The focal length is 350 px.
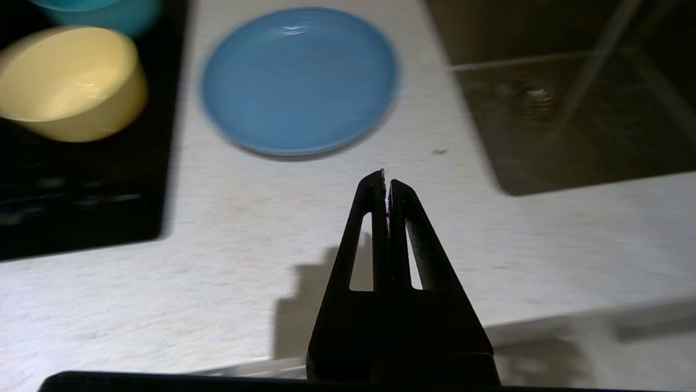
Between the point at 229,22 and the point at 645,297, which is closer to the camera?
the point at 645,297

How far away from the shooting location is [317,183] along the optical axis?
0.32 metres

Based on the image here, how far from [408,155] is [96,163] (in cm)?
29.8

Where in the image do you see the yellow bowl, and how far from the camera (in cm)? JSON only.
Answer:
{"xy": [71, 81], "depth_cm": 36.1}

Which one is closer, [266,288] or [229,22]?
[266,288]

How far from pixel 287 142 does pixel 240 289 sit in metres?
0.14

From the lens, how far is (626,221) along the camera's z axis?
29.3cm

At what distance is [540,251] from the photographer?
0.927ft

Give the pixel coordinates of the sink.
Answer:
[570,109]

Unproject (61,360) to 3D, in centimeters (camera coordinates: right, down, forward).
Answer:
(-20.4, 11.4, 25.0)

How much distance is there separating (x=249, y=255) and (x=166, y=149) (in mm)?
147

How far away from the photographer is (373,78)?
37.1 centimetres

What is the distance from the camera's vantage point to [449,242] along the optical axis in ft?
0.95

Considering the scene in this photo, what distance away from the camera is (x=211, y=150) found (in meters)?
0.34

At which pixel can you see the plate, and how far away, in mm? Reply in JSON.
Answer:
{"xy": [299, 81], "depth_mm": 385}

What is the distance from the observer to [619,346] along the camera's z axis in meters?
0.26

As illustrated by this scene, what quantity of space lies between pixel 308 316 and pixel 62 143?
306 millimetres

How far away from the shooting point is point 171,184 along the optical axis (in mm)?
323

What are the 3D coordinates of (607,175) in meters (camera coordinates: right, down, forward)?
(0.237, -0.023, 0.321)
